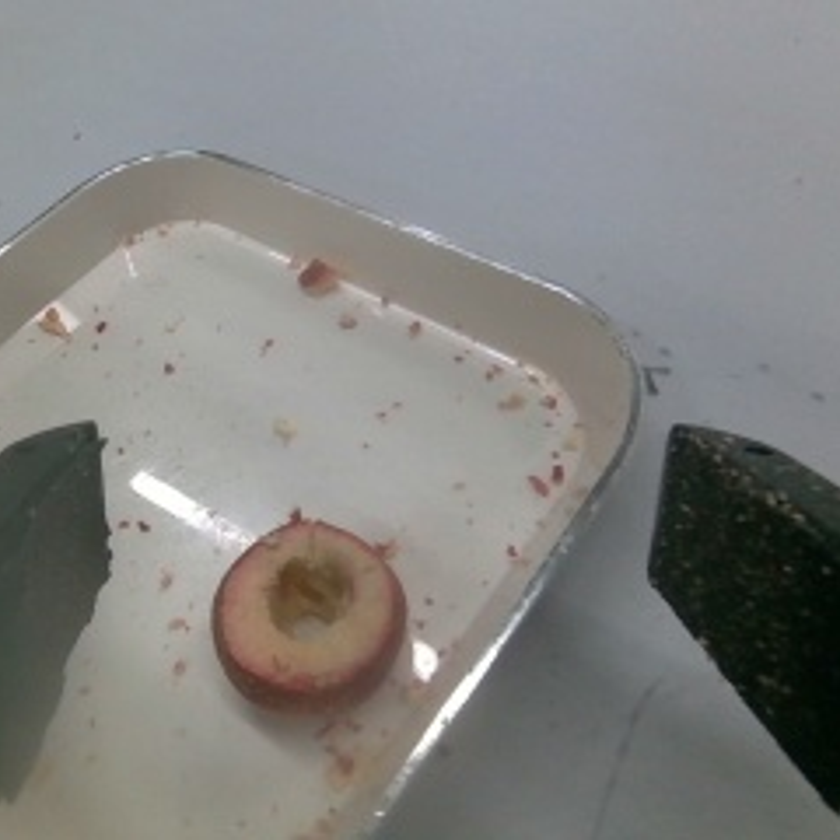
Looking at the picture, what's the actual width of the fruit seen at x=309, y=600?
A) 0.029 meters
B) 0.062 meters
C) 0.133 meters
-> A)
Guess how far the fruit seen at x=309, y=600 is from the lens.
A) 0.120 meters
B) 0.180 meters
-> A)
